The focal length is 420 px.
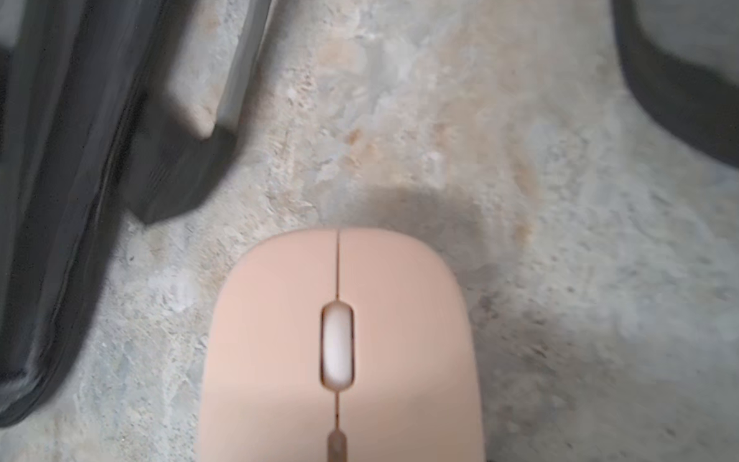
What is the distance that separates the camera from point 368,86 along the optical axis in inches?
5.04

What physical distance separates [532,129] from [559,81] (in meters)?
0.012

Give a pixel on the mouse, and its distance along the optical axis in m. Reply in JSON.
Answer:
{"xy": [338, 362], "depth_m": 0.078}

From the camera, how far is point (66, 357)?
0.164 metres

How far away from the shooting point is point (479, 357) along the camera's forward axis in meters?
0.104

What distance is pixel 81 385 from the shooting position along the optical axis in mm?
160

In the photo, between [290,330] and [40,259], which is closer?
[290,330]

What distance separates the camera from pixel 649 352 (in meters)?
0.091

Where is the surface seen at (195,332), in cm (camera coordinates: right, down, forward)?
(-6.0, 3.2, 14.0)

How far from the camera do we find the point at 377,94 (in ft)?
0.414

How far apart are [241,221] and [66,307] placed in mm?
83

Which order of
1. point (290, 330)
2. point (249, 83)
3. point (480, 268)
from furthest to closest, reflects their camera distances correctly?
point (249, 83) → point (480, 268) → point (290, 330)

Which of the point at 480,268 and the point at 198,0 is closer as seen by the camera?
the point at 480,268

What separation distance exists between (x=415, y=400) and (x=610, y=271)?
5.2cm

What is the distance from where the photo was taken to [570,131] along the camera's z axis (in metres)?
0.103

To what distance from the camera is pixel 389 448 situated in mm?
74

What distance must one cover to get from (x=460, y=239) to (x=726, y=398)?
59mm

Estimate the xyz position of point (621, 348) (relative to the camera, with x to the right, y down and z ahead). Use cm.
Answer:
(5.4, 2.3, 9.3)
